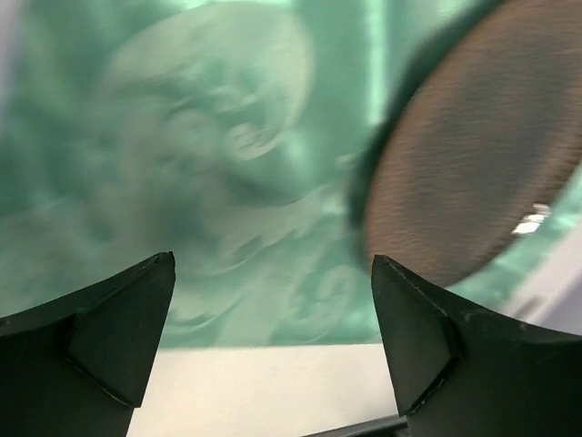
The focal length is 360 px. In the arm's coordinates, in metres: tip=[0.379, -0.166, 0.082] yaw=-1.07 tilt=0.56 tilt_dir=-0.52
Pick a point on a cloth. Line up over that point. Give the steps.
Cloth: at (182, 137)
Spot straight below the gripper: (221, 195)
Error right in the image ≈ -0.016 m
Error up in the image ≈ 0.036 m
Image right, in the arm's axes = (cos(yaw), sin(yaw)) = (cos(-1.07), sin(-1.07)) = (0.480, -0.877)
Image up, in the arm's axes = (-sin(yaw), cos(yaw)) = (0.877, 0.480)
Move = error right × image right + error up × image up = -0.016 × (0.480, -0.877) + 0.036 × (0.877, 0.480) = (0.024, 0.031) m
Goal = tip + move = (0.379, -0.166) + (0.024, 0.031) = (0.403, -0.135) m
Distance to move = √(0.024² + 0.031²) = 0.039 m
Lined up before the move (within 0.02 m)? 0.039 ≥ 0.02, so no
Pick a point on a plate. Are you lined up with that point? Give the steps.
Plate: at (473, 164)
Spot straight below the gripper: (221, 195)
Error right in the image ≈ 0.194 m
Error up in the image ≈ -0.019 m (measured parallel to the ground, though from here the point appears above the landing spot)
Image right, in the arm's axes = (cos(yaw), sin(yaw)) = (cos(-1.07), sin(-1.07)) = (0.480, -0.877)
Image up, in the arm's axes = (-sin(yaw), cos(yaw)) = (0.877, 0.480)
Move = error right × image right + error up × image up = 0.194 × (0.480, -0.877) + (-0.019) × (0.877, 0.480) = (0.076, -0.179) m
Goal = tip + move = (0.379, -0.166) + (0.076, -0.179) = (0.455, -0.345) m
Distance to move = √(0.076² + (-0.179)²) = 0.194 m
Lined up (within 0.02 m)? 0.194 ≥ 0.02, so no
